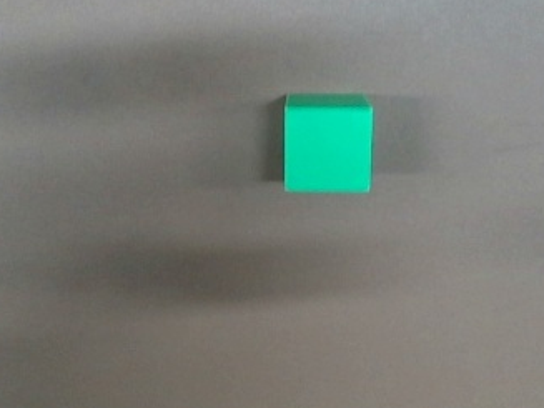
Give me the range from the camera to the spot at x=245, y=280.
(a) 15.8 cm
(b) 31.4 cm
(c) 8.0 cm
b
Can you tell how far the spot at x=40, y=10 is from the camera?
(a) 8.7 cm
(b) 4.8 cm
(c) 15.5 cm
(d) 27.7 cm
d
How far away from the viewer does the spot at x=453, y=180 sit?
(a) 6.8 cm
(b) 3.3 cm
(c) 29.3 cm
(d) 14.2 cm
c
From the camera, how far is the spot at x=40, y=85?
(a) 28.8 cm
(b) 13.8 cm
a
